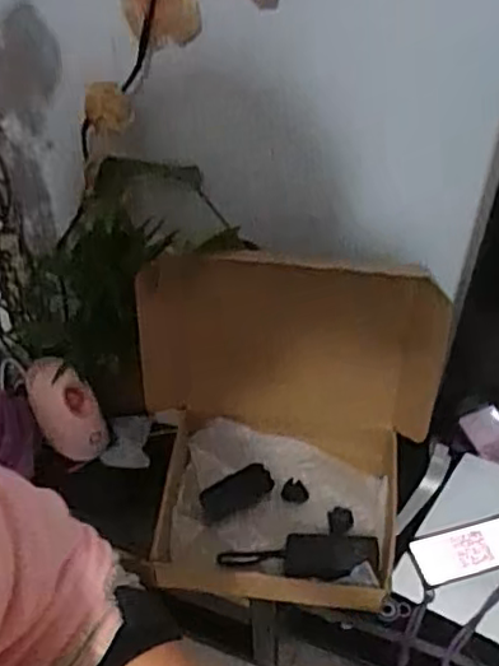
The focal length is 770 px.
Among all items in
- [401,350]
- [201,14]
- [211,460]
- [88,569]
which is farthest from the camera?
[211,460]

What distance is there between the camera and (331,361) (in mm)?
1089

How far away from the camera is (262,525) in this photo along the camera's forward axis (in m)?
1.12

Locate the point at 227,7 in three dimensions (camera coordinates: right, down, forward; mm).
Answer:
(-23, -340, 930)

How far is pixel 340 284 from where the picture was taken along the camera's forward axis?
0.99m

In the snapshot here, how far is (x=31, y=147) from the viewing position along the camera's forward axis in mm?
1247

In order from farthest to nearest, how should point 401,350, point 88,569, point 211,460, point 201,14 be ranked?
1. point 211,460
2. point 401,350
3. point 201,14
4. point 88,569

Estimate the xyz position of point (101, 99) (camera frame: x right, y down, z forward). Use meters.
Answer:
(-0.179, -0.271, 1.025)

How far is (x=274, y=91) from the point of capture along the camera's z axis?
992mm

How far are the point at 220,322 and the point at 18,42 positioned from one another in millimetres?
462

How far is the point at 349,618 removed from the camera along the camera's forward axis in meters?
1.05

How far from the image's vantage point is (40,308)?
1.12m

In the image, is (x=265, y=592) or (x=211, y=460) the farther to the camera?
(x=211, y=460)

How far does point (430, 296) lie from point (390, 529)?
0.35 m

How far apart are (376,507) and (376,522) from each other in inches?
0.91

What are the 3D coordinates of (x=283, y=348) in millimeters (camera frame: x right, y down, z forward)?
(47, 26, 1090)

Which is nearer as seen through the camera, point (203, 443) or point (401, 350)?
point (401, 350)

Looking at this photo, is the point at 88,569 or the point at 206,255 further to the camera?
the point at 206,255

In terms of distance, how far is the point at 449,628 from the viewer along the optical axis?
99.0 cm

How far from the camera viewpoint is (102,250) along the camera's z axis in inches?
43.11

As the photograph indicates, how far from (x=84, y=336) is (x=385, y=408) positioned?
44.2 centimetres

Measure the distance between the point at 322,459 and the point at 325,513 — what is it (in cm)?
8.4

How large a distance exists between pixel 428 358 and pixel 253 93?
39.6 cm
